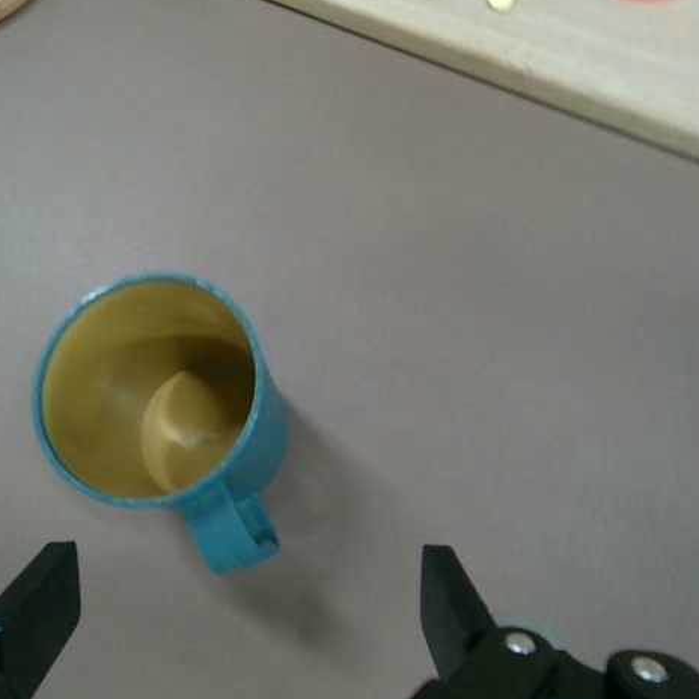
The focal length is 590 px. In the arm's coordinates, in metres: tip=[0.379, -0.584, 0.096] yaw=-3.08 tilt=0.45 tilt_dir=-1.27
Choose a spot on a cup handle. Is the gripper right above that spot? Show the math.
Cup handle: at (232, 532)
Where the gripper would land: (292, 574)
Error right in the picture ~ -0.010 m
Error up in the picture ~ 0.014 m
Picture right, in the arm's axes = (cos(yaw), sin(yaw)) = (cos(-3.08), sin(-3.08)) = (-0.998, -0.062)
Picture up, in the arm's axes = (-sin(yaw), cos(yaw)) = (0.062, -0.998)
Move = error right * picture right + error up * picture up = -0.010 * (-0.998, -0.062) + 0.014 * (0.062, -0.998) = (0.011, -0.013) m
Goal = tip + move = (0.379, -0.584) + (0.011, -0.013) = (0.390, -0.597) m
Distance to move = sqrt(0.011**2 + (-0.013)**2) = 0.017 m
Lined up (within 0.02 m)? 0.017 < 0.02, so yes
